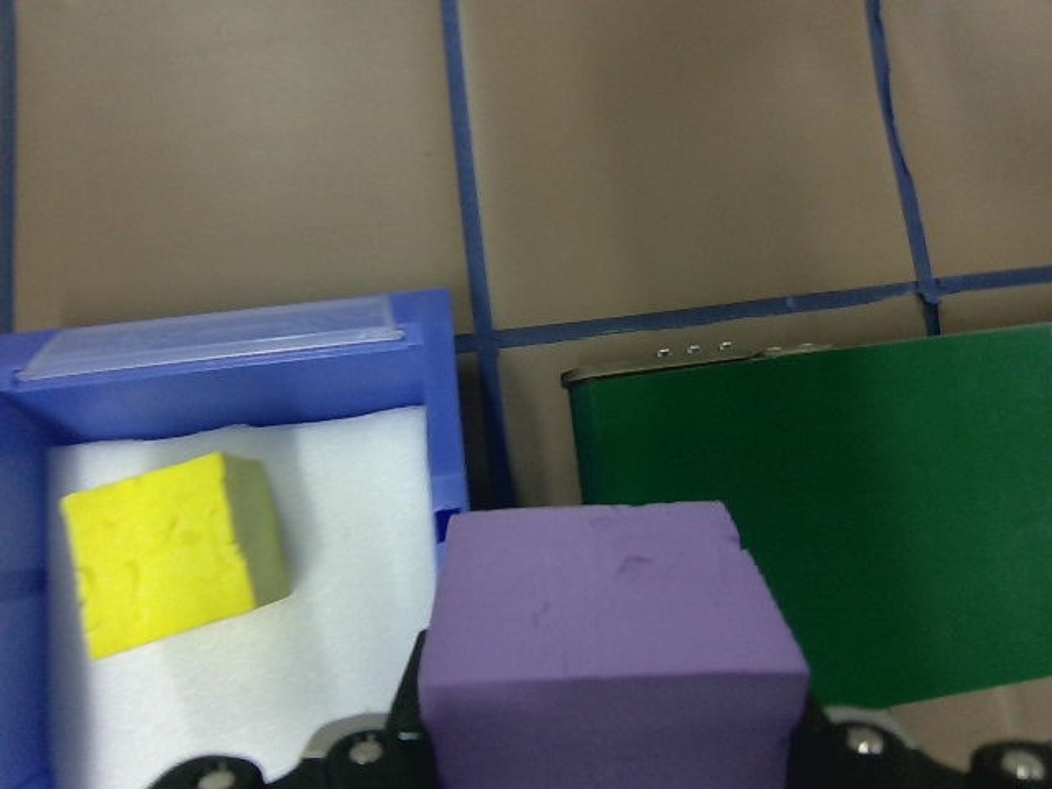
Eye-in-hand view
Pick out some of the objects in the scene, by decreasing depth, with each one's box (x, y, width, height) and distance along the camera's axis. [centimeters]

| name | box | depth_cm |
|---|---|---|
| blue plastic bin | [0, 291, 467, 498] | 33.2 |
| green clipboard | [564, 325, 488, 382] | 31.9 |
| yellow sponge block | [61, 452, 228, 207] | 27.6 |

